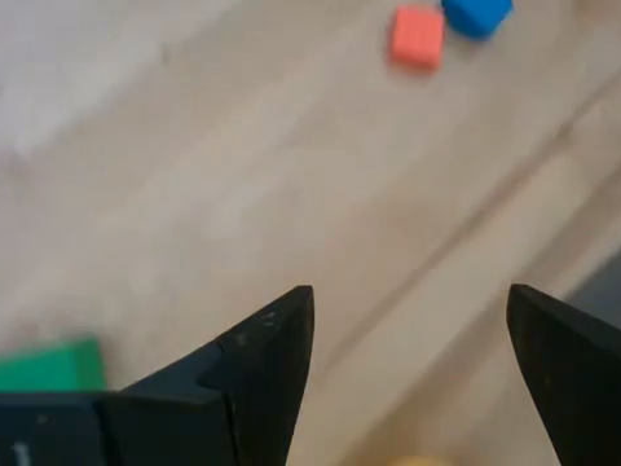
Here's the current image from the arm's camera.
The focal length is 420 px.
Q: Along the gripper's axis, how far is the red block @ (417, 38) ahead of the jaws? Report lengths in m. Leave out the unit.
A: 0.168
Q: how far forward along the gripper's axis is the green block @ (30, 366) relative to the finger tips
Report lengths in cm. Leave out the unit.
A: 5.6
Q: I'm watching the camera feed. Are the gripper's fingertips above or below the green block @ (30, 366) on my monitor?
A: above
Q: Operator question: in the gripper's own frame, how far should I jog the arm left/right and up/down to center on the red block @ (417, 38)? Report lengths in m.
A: 0.017 to the right; 0.081 up
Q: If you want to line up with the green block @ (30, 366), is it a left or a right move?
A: left
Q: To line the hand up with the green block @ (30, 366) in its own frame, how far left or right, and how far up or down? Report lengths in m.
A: 0.160 to the left; 0.061 down
